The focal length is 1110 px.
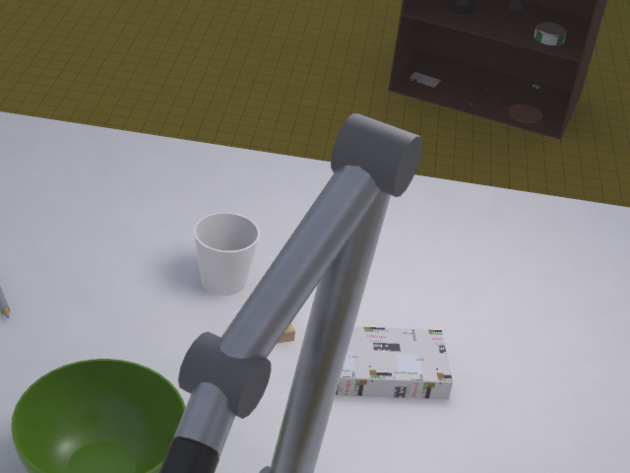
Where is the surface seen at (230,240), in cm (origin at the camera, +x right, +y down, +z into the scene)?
(-11.8, 0.6, 155.5)

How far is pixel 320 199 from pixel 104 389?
1.544 feet

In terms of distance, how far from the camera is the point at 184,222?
65.13 inches

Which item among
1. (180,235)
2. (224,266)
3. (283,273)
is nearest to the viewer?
(283,273)

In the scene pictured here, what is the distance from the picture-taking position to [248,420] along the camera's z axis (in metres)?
1.348

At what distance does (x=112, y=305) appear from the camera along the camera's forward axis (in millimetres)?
1489

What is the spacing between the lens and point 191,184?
5.689ft

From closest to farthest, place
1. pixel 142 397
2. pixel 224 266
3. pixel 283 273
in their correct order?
pixel 283 273 → pixel 142 397 → pixel 224 266

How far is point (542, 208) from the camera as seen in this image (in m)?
1.779

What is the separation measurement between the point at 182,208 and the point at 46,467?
546 mm

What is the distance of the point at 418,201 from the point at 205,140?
4.267ft

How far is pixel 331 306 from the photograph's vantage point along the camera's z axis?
1.012m

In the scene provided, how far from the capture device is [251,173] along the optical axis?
1775 millimetres

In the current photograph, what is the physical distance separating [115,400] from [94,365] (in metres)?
0.052

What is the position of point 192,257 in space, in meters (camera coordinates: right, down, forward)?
(-0.176, 0.030, 1.589)

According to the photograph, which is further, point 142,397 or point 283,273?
point 142,397

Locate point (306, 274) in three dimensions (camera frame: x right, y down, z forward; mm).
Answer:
(-7, 33, 960)

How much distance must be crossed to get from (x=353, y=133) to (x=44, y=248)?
750 millimetres

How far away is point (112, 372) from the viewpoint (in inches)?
51.06

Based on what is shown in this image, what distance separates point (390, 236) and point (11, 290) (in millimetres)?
562

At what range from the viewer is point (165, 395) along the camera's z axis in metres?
1.279

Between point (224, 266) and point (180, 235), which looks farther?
point (180, 235)
